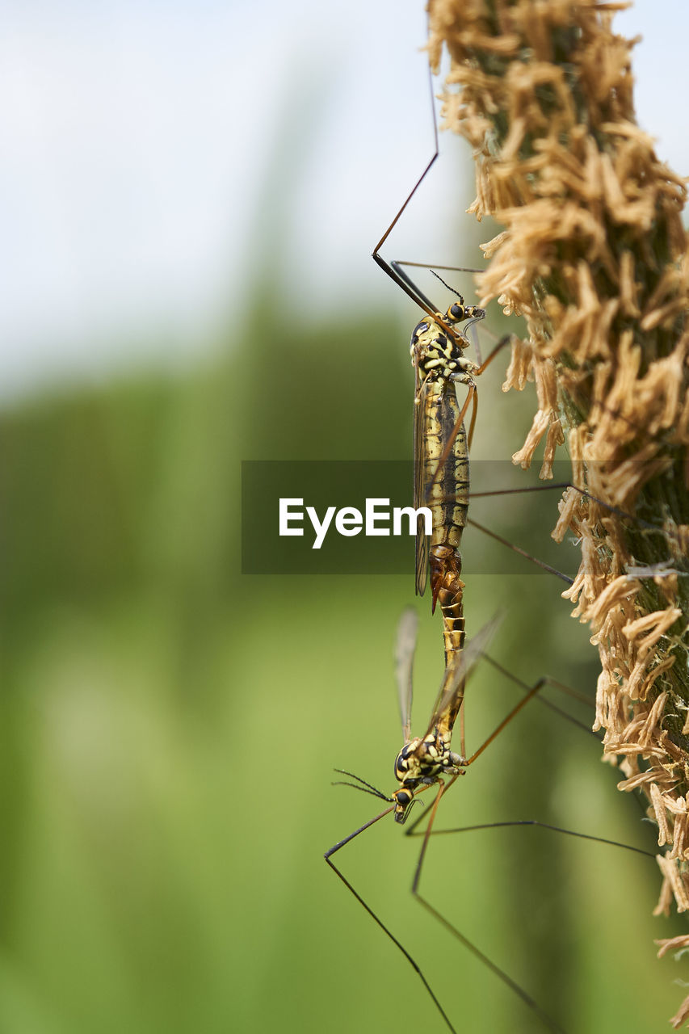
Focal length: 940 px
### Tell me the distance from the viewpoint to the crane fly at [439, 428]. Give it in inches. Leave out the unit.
2

